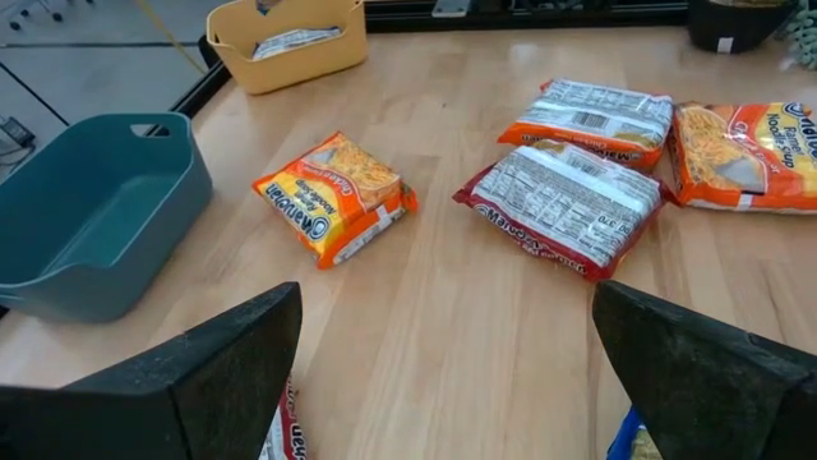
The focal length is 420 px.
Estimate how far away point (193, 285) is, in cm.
35.6
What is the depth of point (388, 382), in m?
0.28
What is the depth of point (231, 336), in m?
0.07
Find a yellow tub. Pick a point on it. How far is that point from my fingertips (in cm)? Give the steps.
Where the fingertips would meet: at (450, 306), depth ~ 11.0 cm
Yellow tub: at (287, 41), depth ~ 57.4 cm
Forward = object depth - fingertip depth = 57.4 - 11.0 = 46.4 cm
Right of the fingertips ~ -18.3 cm
Down from the fingertips ~ -28.8 cm
Distance = sqrt(forward**2 + right**2 + down**2) = sqrt(46.4**2 + (-18.3)**2 + (-28.8)**2) = 57.6 cm
